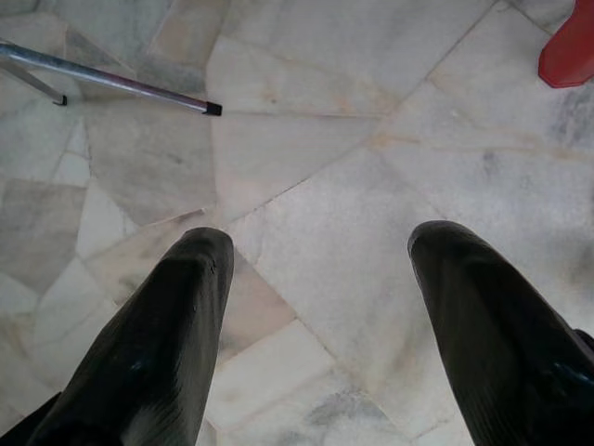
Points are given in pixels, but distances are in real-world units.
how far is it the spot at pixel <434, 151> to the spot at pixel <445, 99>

3.6 in

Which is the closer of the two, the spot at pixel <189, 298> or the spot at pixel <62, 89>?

the spot at pixel <189, 298>

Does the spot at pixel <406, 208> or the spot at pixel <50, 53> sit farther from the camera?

the spot at pixel <50, 53>

